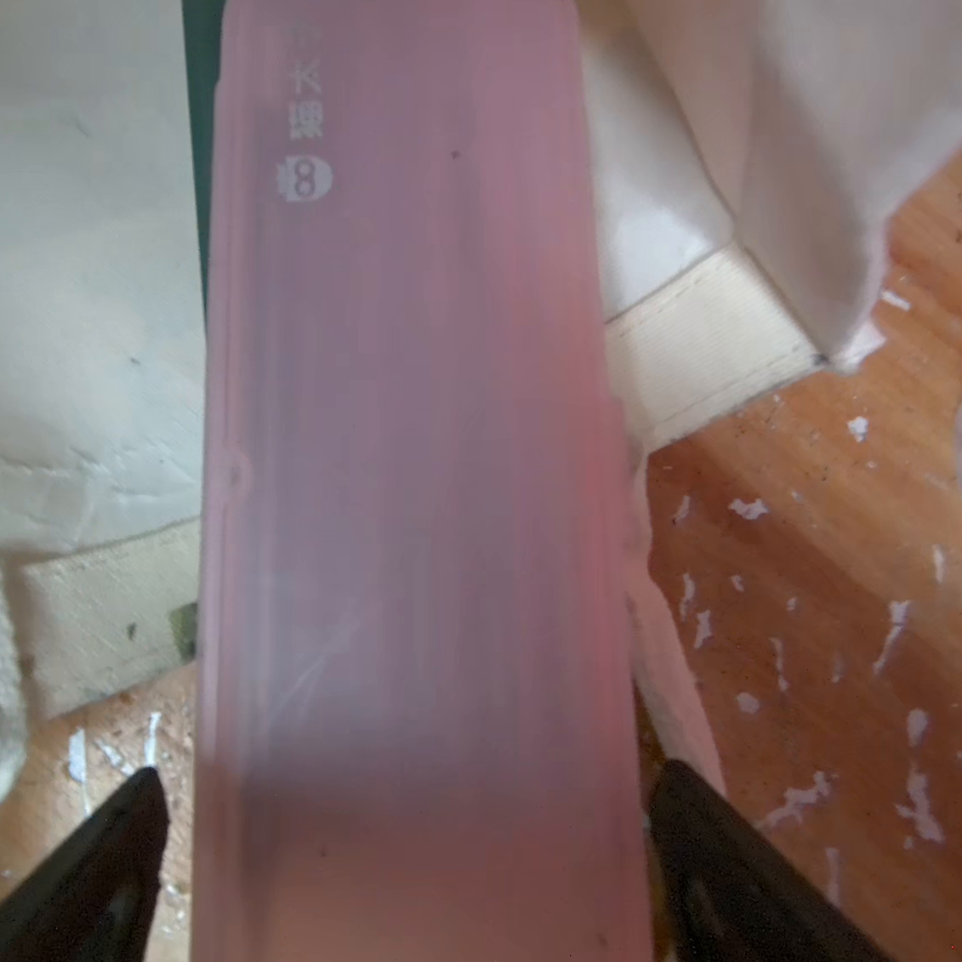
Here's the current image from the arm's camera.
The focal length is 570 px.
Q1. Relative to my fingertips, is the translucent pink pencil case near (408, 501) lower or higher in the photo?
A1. higher

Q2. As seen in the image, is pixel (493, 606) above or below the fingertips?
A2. above

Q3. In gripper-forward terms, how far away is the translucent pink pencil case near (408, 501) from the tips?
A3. 20 mm

